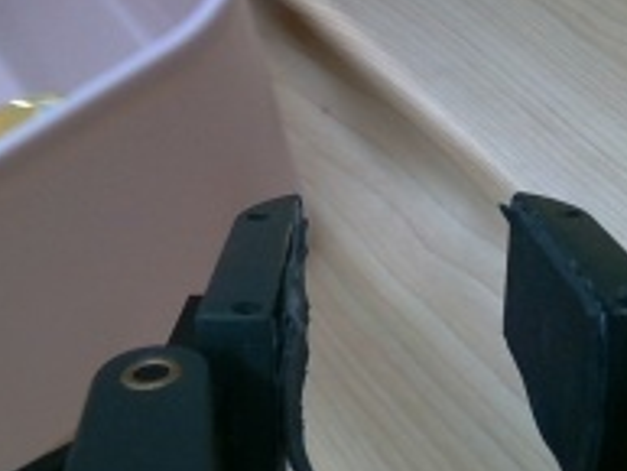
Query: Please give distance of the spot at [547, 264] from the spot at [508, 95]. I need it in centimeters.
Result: roughly 19.0 cm
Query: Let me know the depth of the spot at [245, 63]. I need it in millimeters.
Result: roughly 151 mm
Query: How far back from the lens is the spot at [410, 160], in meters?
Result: roughly 0.254 m
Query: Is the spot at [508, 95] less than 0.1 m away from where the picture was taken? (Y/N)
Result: N
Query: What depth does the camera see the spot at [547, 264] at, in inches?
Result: roughly 3.3 in
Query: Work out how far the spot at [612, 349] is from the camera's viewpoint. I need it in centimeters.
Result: roughly 7.0 cm
